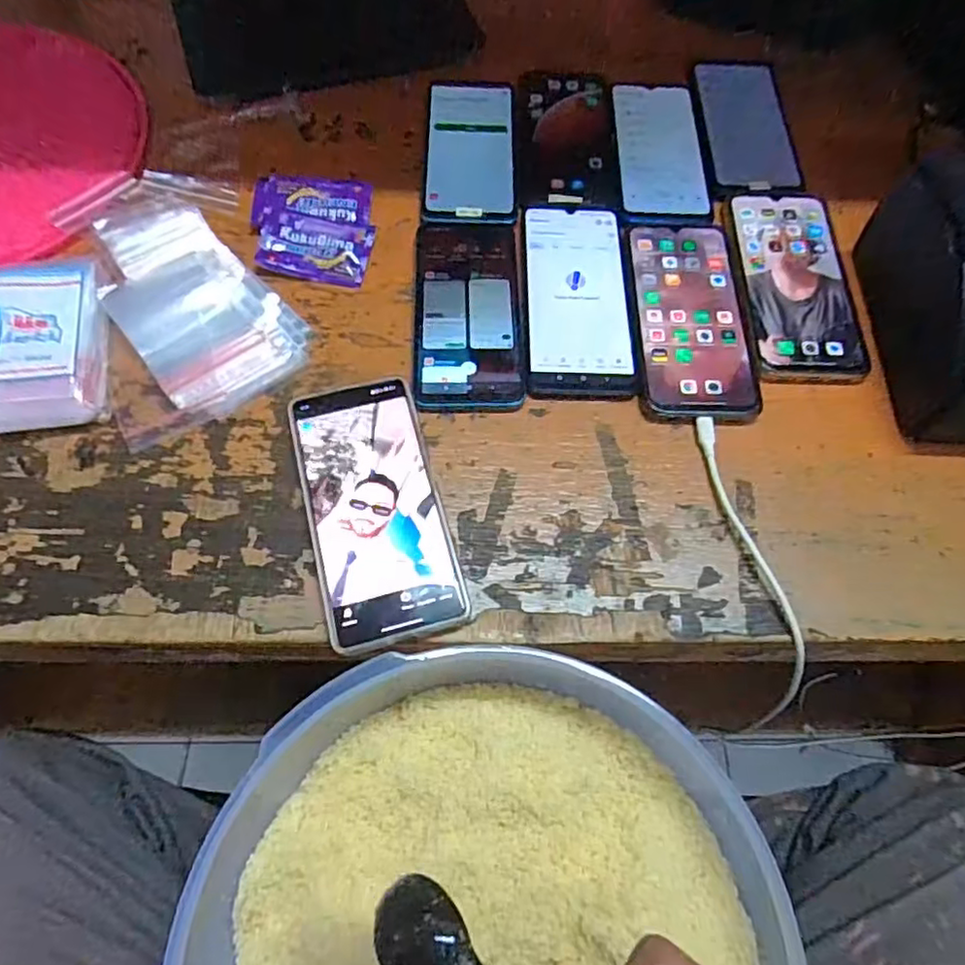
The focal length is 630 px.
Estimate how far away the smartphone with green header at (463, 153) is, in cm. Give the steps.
Endpoints: (468, 83), (468, 222)
True span ≈ 11.3 cm
Span in pixels = 222 − 83 = 139 px
Distance from the camera = focal length × true span / span in pixels = 630 × 11.3 / 139 = 51.2 cm
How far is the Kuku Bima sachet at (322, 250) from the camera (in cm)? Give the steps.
Endpoints: (257, 240), (369, 259)
True span ≈ 8.4 cm
Span in pixels = √((369 − 257)² + (259 − 240)²) = 114 px
Distance from the camera = focal length × true span / span in pixels = 630 × 8.4 / 114 = 46.4 cm
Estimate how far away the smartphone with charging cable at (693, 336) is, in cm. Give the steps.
Endpoints: (684, 225), (703, 417)
True span ≈ 13.8 cm
Span in pixels = √((703 − 684)² + (417 − 225)²) = 193 px
Distance from the camera = focal length × true span / span in pixels = 630 × 13.8 / 193 = 45.0 cm
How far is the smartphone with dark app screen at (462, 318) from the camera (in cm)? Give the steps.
Endpoints: (470, 223), (468, 411)
True span ≈ 13.4 cm
Span in pixels = √((470 − 468)² + (411 − 223)²) = 188 px
Distance from the camera = focal length × true span / span in pixels = 630 × 13.4 / 188 = 44.9 cm
